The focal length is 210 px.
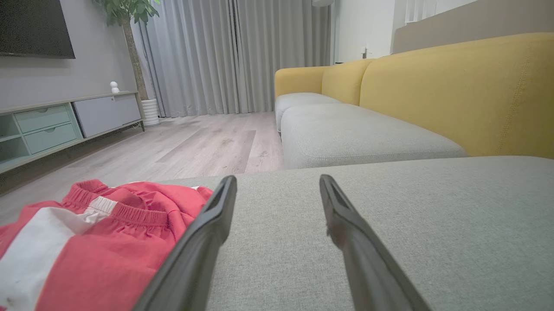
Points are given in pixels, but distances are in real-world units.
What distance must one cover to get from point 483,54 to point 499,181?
0.563m

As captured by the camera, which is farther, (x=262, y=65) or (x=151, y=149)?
(x=262, y=65)

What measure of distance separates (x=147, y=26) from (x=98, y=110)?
2.082m

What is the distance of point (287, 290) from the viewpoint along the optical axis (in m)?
0.198

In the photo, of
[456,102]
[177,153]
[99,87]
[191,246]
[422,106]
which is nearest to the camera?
[191,246]

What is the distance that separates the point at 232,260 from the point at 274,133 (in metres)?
2.099

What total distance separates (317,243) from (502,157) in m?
0.585

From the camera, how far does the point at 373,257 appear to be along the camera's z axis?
63 mm

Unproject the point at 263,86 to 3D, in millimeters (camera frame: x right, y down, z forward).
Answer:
(-231, -1335, 3588)

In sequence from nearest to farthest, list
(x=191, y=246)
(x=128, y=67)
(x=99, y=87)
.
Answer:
(x=191, y=246)
(x=99, y=87)
(x=128, y=67)

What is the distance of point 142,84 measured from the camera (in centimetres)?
288.0

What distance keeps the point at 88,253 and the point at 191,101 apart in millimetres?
3917

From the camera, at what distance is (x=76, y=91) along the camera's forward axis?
2098 millimetres

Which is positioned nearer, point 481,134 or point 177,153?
point 481,134

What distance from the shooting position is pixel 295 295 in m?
0.194

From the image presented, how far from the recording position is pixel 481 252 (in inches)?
8.60

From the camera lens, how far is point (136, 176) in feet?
4.603

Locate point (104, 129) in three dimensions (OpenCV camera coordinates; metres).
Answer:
(-1.689, -0.347, 2.027)

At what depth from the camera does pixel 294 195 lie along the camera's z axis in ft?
1.151

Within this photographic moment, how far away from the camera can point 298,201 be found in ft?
1.086

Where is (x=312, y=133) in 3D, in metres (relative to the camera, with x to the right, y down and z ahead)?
(0.139, -0.124, 0.824)

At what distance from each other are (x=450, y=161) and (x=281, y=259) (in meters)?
0.469

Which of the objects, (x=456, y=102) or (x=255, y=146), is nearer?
(x=456, y=102)
